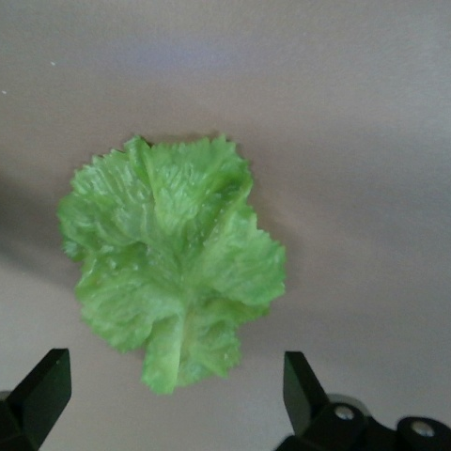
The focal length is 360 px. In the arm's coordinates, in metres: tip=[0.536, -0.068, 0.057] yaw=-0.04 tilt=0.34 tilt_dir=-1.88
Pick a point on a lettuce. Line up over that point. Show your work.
Lettuce: at (179, 268)
Going straight down, the gripper lands at: (189, 310)
Error right in the picture ≈ -0.004 m
Error up in the picture ≈ 0.026 m
Picture right, in the arm's axes = (cos(yaw), sin(yaw)) = (cos(-0.04), sin(-0.04)) = (0.999, -0.040)
Picture up, in the arm's axes = (-sin(yaw), cos(yaw)) = (0.040, 0.999)
Move = error right × picture right + error up × picture up = -0.004 × (0.999, -0.040) + 0.026 × (0.040, 0.999) = (-0.003, 0.026) m
Goal = tip + move = (0.536, -0.068) + (-0.003, 0.026) = (0.533, -0.042) m
Distance to move = √((-0.003)² + 0.026²) = 0.026 m
Lined up before moving (within 0.02 m)? 0.026 ≥ 0.02, so no
